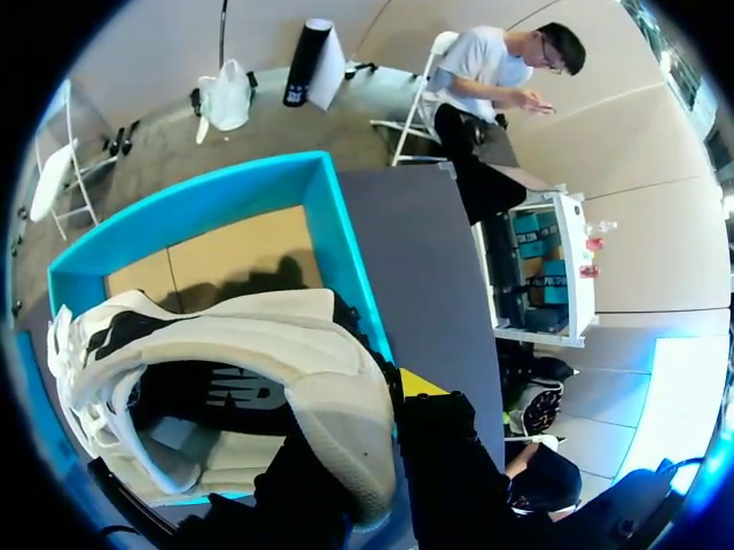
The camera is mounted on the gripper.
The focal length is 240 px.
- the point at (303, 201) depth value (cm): 30.4
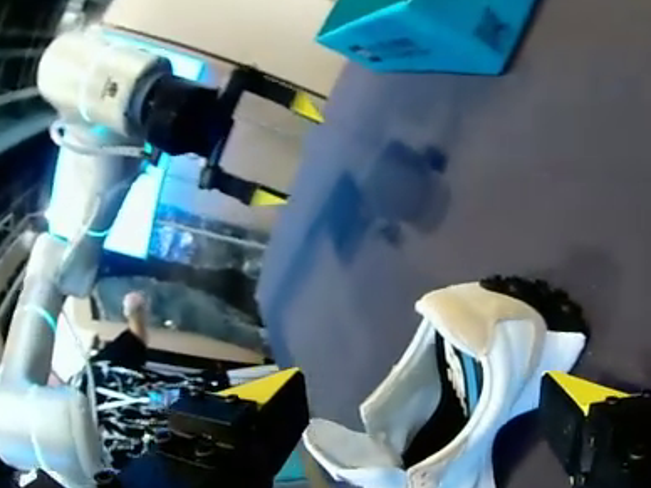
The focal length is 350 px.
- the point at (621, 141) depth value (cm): 19.2
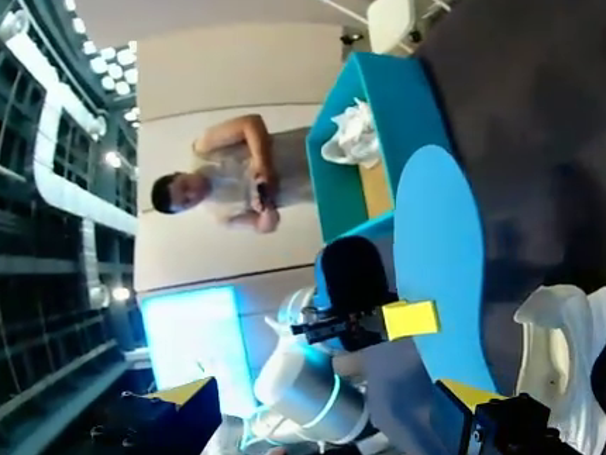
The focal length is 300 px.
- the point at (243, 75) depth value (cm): 225.7
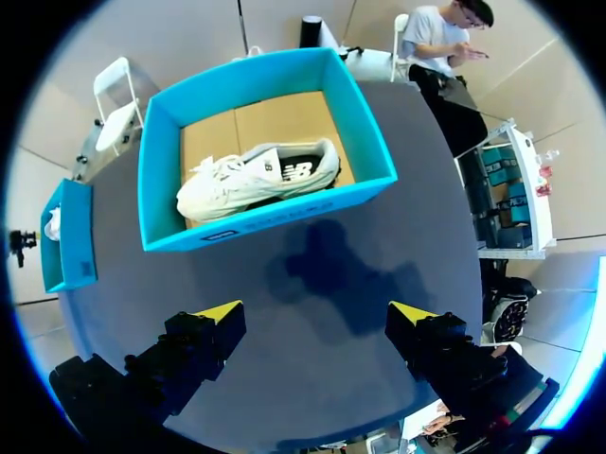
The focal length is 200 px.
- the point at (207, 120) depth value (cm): 35.7
